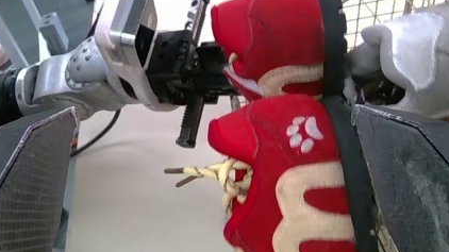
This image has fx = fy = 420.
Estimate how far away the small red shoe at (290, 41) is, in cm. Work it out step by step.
Real size ≈ 6.1 cm
Edges: (222, 45), (344, 38)
Apparent size = sqrt((344 - 222)^2 + (45 - 38)^2) = 122 px
Distance from the camera = focal length * real size / apparent size = 420 * 6.1 / 122 = 21.0 cm
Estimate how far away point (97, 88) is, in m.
0.354
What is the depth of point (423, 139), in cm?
7.5
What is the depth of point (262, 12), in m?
0.208
